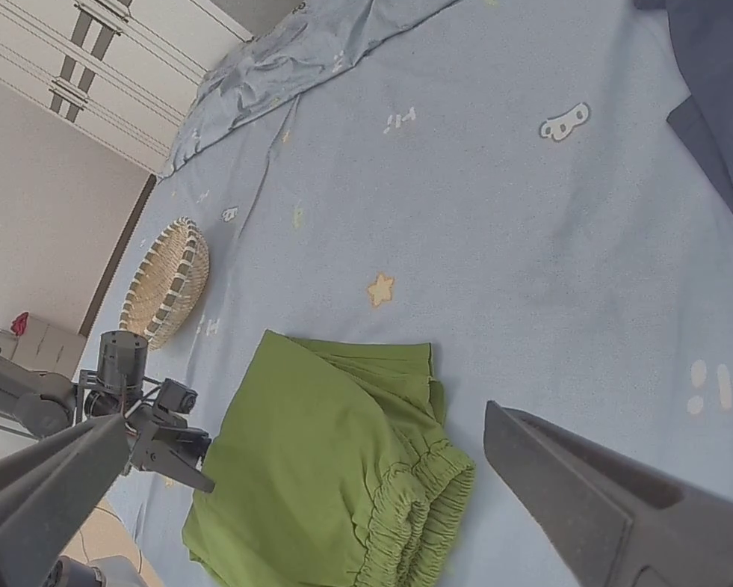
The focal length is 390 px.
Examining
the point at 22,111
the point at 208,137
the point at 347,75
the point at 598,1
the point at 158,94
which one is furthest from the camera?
the point at 22,111

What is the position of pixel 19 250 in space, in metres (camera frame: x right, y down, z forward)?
(-2.978, -0.264, 2.528)

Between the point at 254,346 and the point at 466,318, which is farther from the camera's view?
the point at 254,346

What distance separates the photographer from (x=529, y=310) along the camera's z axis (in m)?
0.297

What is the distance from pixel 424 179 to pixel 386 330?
17.1 centimetres

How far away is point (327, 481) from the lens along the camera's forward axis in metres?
0.310

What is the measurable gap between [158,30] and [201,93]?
1.353 ft

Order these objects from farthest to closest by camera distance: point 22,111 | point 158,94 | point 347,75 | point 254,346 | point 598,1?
point 22,111
point 158,94
point 347,75
point 254,346
point 598,1

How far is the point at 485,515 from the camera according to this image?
0.849ft

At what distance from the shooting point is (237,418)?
40.6cm

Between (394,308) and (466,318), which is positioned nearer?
(466,318)

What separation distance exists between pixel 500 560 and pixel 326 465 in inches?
5.95

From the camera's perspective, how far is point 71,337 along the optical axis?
280.4 cm

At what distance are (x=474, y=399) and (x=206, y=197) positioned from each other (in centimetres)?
80.3

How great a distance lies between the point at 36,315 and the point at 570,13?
3898 mm

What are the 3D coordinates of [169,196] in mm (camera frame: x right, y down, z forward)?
(-636, -306, 1128)

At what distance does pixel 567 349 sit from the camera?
268 millimetres

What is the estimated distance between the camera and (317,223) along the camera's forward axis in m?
0.523

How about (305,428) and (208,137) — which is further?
(208,137)

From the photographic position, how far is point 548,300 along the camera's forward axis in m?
0.290

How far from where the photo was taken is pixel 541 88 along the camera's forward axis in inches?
13.87

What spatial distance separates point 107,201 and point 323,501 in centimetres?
385.3

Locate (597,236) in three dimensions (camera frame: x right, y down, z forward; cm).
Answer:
(17.7, -3.7, 27.9)
